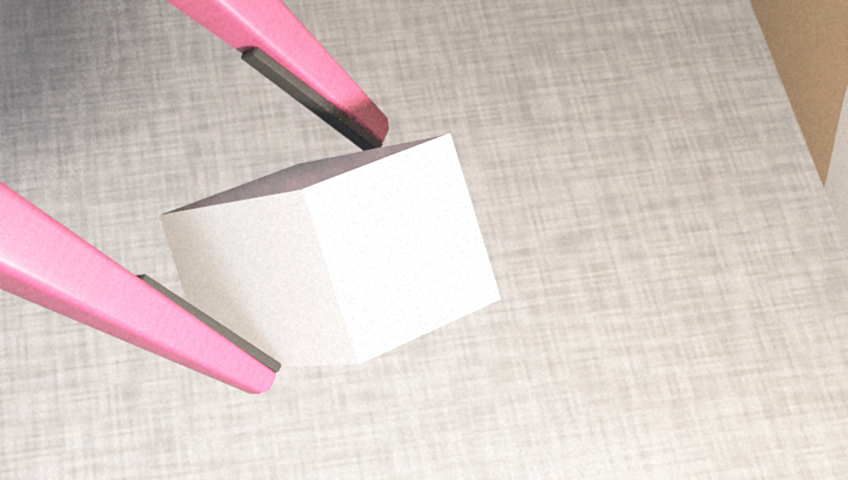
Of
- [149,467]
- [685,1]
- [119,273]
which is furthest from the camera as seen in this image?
[685,1]

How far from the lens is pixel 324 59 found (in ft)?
1.347

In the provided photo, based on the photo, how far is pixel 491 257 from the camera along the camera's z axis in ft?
2.282

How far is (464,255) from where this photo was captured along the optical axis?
39.9 centimetres

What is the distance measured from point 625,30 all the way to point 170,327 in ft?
1.380

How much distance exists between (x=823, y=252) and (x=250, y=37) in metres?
0.353

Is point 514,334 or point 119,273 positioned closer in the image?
point 119,273

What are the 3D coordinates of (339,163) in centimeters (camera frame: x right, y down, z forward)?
(-1.8, -1.6, 41.1)

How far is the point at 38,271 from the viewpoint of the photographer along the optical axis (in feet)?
1.188

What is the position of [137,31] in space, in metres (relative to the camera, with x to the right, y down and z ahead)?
(-0.115, -0.084, 0.765)

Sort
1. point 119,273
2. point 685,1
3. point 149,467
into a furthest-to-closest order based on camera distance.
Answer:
1. point 685,1
2. point 149,467
3. point 119,273

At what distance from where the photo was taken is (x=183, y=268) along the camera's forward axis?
421 millimetres

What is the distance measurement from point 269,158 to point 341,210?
346 millimetres

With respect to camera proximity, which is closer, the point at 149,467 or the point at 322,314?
the point at 322,314

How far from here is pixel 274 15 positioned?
40.2 cm

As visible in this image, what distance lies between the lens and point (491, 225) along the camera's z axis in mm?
705

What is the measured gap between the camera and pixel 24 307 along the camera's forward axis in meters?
0.679

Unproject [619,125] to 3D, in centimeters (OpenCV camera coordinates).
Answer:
(7.5, -4.4, 73.6)

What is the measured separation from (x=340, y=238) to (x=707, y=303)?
326 millimetres

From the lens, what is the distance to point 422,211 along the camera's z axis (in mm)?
393

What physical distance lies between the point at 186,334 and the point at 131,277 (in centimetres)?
1.7

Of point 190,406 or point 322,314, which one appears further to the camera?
point 190,406
